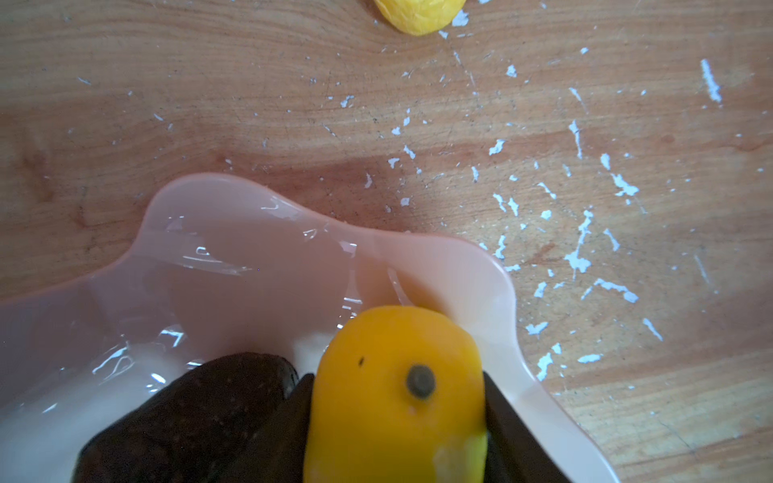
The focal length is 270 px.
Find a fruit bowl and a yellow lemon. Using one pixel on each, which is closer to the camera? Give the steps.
Fruit bowl: pixel (240, 272), depth: about 11.5 cm
Yellow lemon: pixel (398, 396), depth: about 6.7 cm
Depths: 6.7 < 11.5
Answer: yellow lemon
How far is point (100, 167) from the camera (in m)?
0.145
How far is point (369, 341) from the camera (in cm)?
7.4
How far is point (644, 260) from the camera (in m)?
0.177
